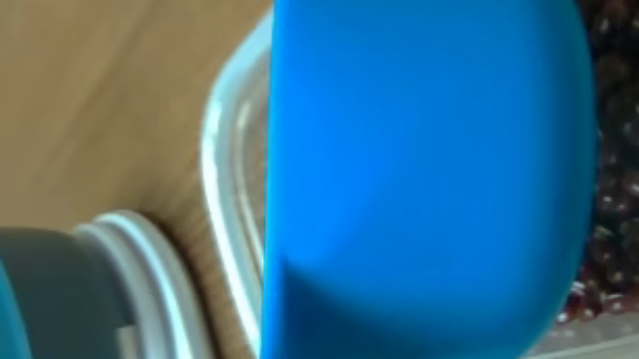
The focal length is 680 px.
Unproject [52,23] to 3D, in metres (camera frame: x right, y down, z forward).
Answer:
(-0.207, -0.120, 0.513)

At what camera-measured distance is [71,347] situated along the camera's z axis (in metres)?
0.32

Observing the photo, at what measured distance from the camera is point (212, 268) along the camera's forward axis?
368 mm

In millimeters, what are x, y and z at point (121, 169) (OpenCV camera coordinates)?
(-133, -7, 445)

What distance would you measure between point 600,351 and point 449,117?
2.61 inches

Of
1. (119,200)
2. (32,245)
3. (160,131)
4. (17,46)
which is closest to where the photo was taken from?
(32,245)

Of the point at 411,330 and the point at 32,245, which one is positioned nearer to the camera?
the point at 411,330

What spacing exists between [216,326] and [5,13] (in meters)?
0.40

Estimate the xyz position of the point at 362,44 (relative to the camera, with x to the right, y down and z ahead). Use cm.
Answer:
(0.6, -1.9, 9.7)

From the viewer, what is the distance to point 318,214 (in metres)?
0.09

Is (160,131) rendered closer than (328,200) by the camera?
No

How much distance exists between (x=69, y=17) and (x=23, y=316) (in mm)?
260

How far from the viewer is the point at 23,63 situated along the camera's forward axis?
57.4cm

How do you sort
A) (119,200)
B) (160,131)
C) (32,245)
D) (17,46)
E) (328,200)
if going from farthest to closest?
(17,46) → (119,200) → (160,131) → (32,245) → (328,200)

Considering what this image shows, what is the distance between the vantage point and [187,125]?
1.229 feet

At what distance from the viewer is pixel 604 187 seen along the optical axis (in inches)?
6.01

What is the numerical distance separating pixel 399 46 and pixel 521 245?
0.03m

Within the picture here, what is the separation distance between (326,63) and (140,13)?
13.32 inches

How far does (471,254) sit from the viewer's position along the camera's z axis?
96 mm

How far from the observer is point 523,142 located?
0.320 feet

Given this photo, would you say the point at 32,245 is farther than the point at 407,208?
Yes

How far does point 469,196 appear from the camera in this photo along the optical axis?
0.10 m
